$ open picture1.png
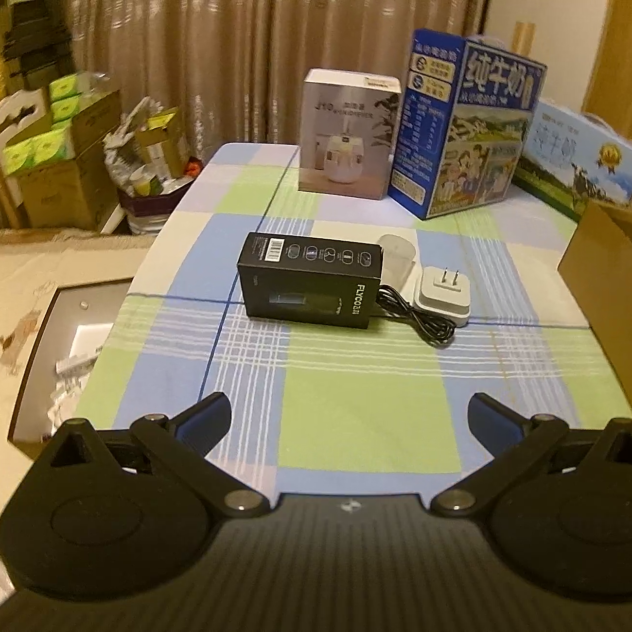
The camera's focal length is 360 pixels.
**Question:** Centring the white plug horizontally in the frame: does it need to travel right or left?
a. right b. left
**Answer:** b. left

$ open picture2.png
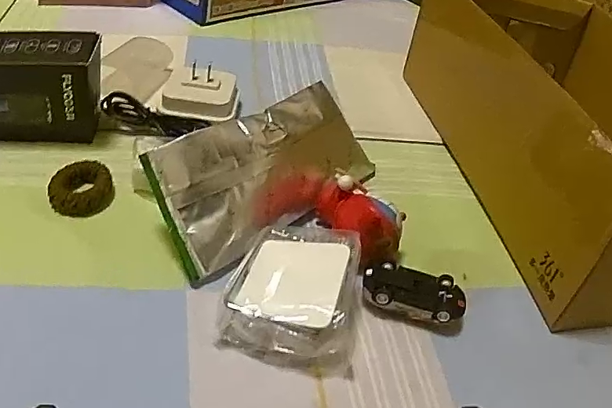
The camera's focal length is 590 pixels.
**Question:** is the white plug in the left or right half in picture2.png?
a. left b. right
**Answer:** a. left

